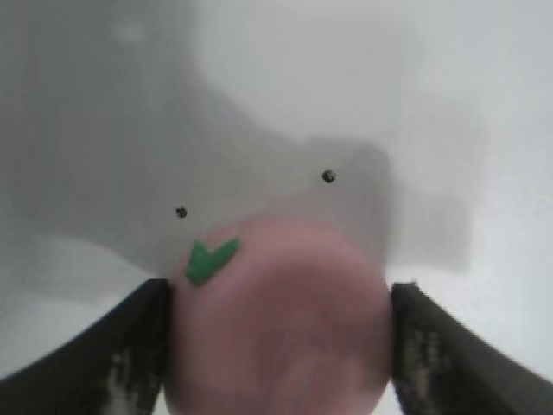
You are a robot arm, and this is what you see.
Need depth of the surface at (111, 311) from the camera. 0.098 meters, roughly.
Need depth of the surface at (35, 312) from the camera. 0.147 meters, roughly.
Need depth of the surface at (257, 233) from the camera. 0.120 meters, roughly.
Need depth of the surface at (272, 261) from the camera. 0.111 meters, roughly.
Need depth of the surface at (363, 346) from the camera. 0.112 meters, roughly.
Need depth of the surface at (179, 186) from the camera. 0.139 meters, roughly.
